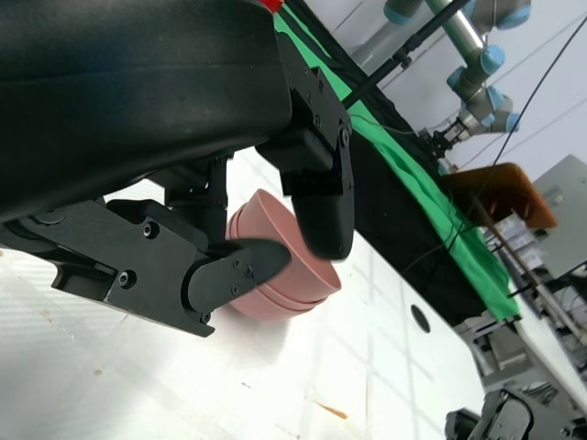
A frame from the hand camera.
Input: Say how far the green cloth at pixel x=404, y=174 is from point x=359, y=271. Use cm.
Output: 41.1 centimeters
Input: Let me know the depth of point x=544, y=39. Use cm.
Output: 170.2 centimeters
Input: What distance separates the green cloth at pixel x=404, y=174 from the camera in cm?
Output: 92.0 centimeters
Input: Distance of point x=463, y=129 from the lens in cm?
Output: 129.3 centimeters
